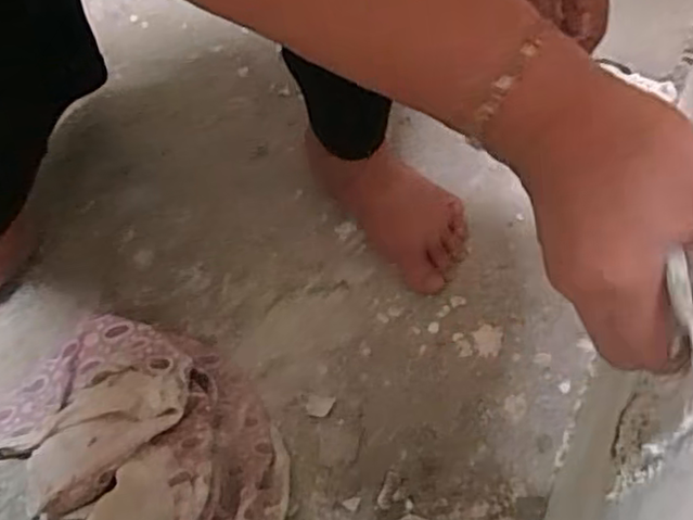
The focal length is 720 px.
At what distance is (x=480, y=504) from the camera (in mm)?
579

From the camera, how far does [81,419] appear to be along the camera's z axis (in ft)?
1.84

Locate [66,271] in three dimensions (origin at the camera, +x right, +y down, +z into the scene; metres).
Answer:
(-0.277, 0.014, 0.697)

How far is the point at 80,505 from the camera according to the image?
0.50 m

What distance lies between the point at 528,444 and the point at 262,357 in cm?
24.5

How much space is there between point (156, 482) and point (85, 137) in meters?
0.43

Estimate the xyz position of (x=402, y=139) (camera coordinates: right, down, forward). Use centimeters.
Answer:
(5.6, -12.3, 79.3)

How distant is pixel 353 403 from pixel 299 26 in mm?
388

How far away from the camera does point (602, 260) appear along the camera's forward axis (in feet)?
0.99

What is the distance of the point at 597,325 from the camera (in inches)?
12.49

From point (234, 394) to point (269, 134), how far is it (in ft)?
1.02

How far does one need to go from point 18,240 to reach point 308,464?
361mm

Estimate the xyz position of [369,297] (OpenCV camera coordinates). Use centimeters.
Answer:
(1.9, 4.0, 69.3)

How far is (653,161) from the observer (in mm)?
295

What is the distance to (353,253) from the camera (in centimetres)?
72.0

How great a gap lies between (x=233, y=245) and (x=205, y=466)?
10.21 inches

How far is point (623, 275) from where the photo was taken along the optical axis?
0.974 ft

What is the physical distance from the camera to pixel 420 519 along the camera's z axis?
0.56 metres
